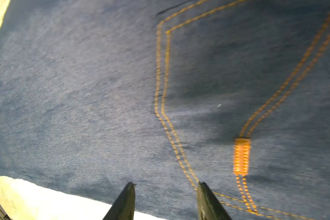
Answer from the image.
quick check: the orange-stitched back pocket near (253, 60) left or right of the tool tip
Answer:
Right
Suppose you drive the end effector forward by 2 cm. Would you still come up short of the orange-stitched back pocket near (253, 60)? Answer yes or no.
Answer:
Yes
